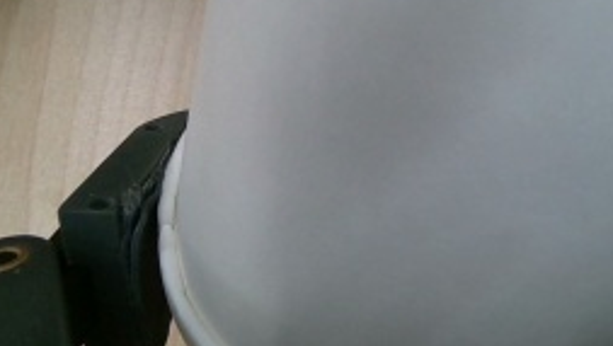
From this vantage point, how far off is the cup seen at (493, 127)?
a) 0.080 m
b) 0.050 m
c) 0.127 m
b) 0.050 m
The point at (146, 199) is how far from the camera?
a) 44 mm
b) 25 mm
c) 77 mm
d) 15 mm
c) 77 mm
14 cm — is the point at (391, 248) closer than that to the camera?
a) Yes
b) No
a) Yes
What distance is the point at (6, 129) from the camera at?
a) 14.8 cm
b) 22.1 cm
a) 14.8 cm
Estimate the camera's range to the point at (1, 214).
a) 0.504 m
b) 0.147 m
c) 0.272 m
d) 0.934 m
b) 0.147 m
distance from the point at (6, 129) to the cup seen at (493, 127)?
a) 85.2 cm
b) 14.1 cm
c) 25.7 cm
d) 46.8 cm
b) 14.1 cm
